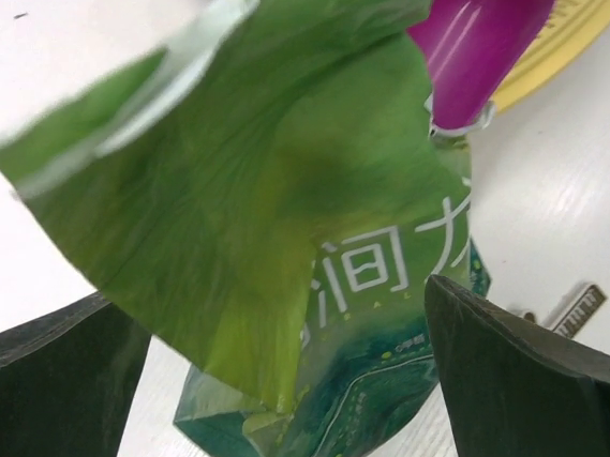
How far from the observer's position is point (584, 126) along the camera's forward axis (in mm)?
387

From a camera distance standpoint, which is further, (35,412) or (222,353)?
(222,353)

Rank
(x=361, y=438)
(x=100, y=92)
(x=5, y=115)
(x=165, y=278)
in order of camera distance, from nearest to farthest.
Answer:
1. (x=100, y=92)
2. (x=165, y=278)
3. (x=361, y=438)
4. (x=5, y=115)

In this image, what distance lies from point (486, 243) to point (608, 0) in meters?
0.190

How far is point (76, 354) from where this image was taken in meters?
0.098

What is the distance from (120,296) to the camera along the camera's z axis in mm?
88

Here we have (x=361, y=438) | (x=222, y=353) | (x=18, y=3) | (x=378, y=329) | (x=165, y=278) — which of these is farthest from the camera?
(x=18, y=3)

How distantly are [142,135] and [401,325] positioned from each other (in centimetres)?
16.6

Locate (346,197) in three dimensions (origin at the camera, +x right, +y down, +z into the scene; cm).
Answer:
(1.4, -1.0, 15.7)

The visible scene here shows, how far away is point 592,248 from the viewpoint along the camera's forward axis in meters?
0.354

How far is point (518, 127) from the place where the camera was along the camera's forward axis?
390 mm

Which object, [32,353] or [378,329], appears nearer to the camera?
[32,353]

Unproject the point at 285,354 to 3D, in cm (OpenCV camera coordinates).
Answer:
(-0.6, 4.1, 14.9)

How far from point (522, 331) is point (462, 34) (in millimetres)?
135

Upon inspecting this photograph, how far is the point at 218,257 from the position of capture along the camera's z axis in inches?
4.45

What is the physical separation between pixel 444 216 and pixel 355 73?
7.4 cm

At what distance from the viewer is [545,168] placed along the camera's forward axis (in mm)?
377

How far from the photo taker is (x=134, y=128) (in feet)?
0.246

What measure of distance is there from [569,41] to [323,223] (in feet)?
0.869

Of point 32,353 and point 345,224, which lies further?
point 345,224

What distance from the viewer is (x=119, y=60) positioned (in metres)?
0.433

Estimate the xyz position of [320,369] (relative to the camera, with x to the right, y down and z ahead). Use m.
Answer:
(0.007, 0.064, 0.209)

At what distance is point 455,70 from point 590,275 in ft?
0.796
